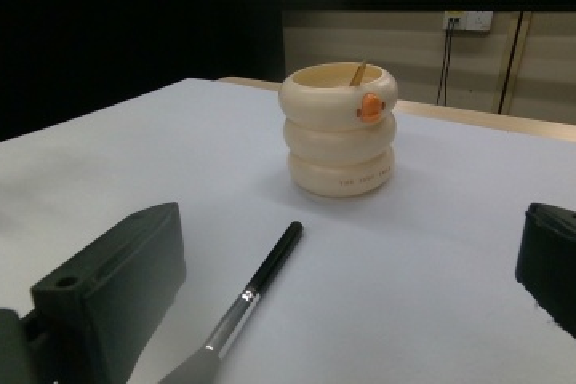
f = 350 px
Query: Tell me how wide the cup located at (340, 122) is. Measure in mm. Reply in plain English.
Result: roughly 97 mm
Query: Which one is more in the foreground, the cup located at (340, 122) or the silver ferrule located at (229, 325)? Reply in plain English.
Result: The silver ferrule is closer.
